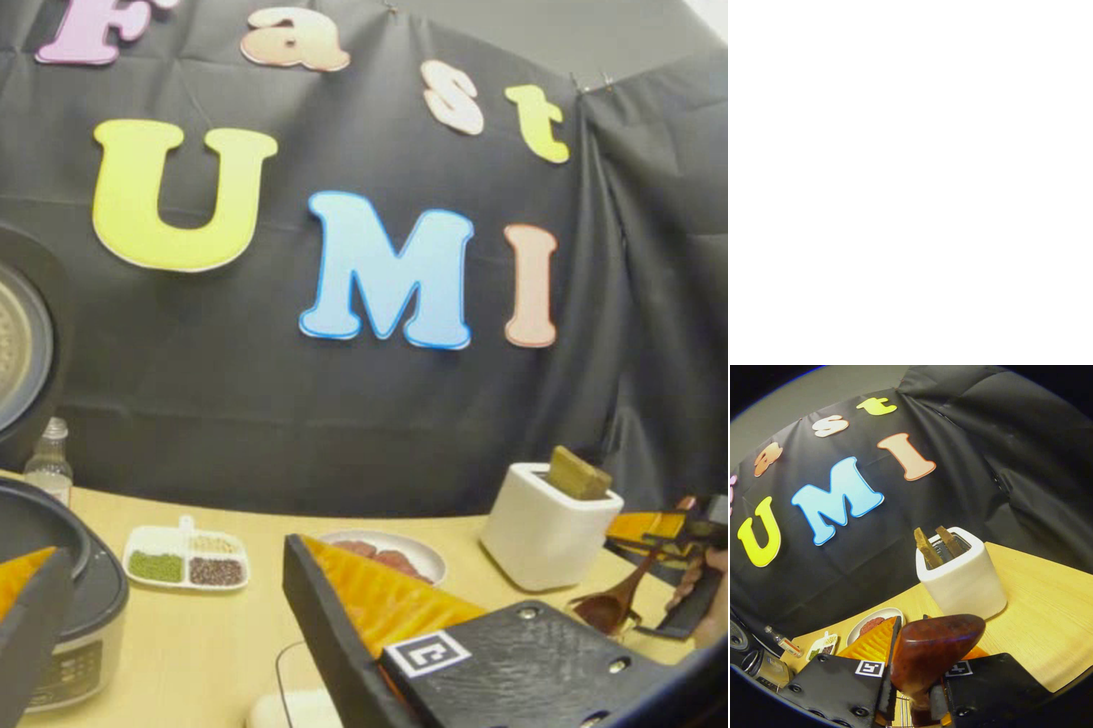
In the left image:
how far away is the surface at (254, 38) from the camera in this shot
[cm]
71.3 cm.
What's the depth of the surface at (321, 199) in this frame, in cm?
80.3 cm.
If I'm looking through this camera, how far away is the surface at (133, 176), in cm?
68.5 cm.
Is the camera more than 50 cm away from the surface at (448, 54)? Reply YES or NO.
YES.
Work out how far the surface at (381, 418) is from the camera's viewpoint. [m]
0.937 m.
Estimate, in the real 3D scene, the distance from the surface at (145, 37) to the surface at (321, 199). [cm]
54.0 cm.
